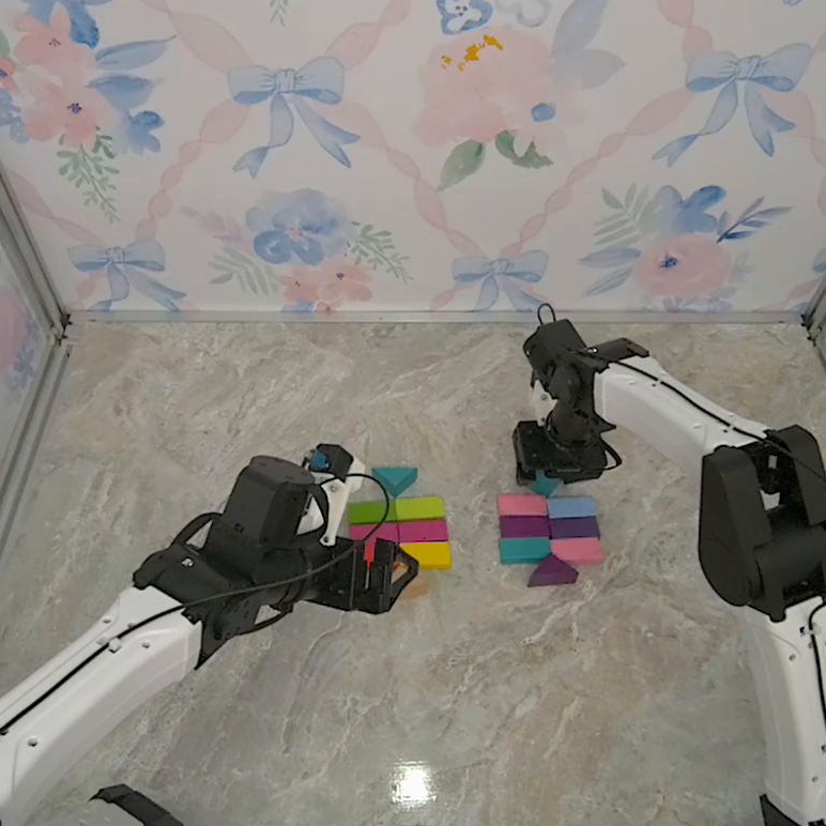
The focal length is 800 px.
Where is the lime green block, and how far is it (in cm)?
(411, 508), 101.1 cm
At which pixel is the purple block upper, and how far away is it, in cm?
(514, 525), 99.8 cm
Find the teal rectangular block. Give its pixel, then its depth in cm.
(513, 550), 98.7 cm
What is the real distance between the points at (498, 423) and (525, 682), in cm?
36.0
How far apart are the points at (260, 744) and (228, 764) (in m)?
0.038
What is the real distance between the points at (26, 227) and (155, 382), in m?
0.280
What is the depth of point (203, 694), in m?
0.876
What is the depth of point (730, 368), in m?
1.182
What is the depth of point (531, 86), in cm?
97.6
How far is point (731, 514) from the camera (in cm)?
60.8
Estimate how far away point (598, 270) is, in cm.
120.6
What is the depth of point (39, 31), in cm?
92.2
